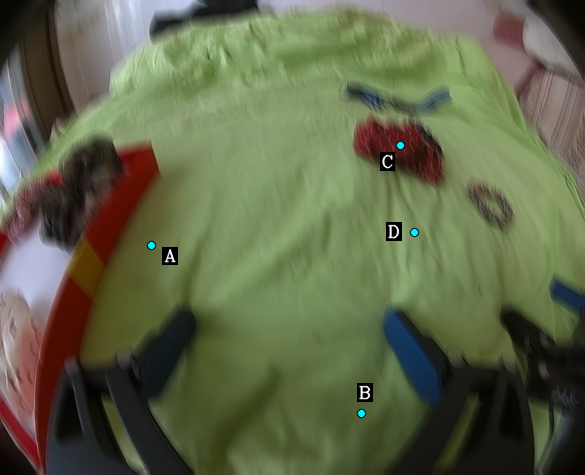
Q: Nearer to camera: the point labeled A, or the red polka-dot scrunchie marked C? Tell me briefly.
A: The nearer one is the point labeled A.
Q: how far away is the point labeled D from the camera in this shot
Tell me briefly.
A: Close to 13.2 centimeters.
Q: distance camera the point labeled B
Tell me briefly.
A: Approximately 6.9 centimeters.
